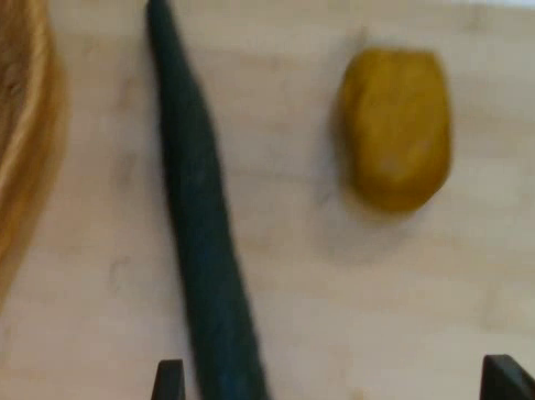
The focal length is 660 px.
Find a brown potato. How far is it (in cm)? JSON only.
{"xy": [395, 126], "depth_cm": 35.0}
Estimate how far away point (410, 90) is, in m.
0.354
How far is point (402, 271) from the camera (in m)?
0.392
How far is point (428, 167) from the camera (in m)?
0.346
